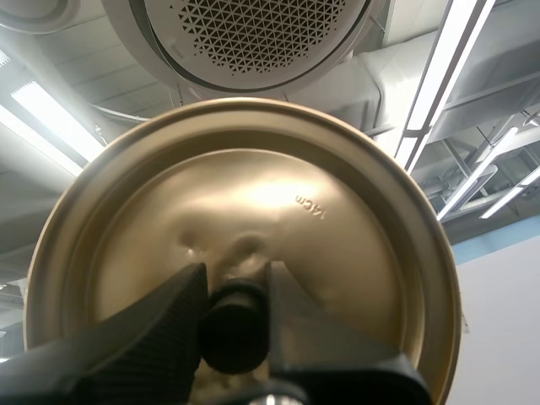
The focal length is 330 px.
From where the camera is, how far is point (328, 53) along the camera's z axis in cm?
117.4

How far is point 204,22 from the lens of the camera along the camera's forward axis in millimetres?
939

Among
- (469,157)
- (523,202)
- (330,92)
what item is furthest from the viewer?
(523,202)

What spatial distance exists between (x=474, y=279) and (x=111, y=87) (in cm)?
226.8

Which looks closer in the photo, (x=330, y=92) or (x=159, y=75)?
(x=159, y=75)

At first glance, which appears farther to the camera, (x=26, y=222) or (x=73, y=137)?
(x=26, y=222)

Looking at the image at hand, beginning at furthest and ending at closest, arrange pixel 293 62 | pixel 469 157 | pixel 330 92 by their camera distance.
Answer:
1. pixel 469 157
2. pixel 330 92
3. pixel 293 62

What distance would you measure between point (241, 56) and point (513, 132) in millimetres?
2861

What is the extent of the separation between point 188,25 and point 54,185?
2.191 meters

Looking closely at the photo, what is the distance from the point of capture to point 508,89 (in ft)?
7.703

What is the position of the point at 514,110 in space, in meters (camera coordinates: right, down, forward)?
(1.940, -0.746, 2.644)

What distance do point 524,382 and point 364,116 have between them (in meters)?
1.883

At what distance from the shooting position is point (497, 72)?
212.5cm

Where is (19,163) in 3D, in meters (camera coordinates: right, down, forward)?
(-1.778, -0.266, 2.254)

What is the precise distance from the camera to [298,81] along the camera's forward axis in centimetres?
123.9

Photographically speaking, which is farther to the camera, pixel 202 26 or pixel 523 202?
pixel 523 202

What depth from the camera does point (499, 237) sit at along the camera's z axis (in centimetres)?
363.6

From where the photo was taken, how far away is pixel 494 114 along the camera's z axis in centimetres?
261.2

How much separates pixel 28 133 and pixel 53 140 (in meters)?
0.109

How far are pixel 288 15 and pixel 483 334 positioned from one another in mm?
967

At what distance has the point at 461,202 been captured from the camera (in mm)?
4322

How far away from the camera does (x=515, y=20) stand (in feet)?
6.594

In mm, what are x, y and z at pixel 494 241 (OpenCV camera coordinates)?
(2436, 449, 3632)
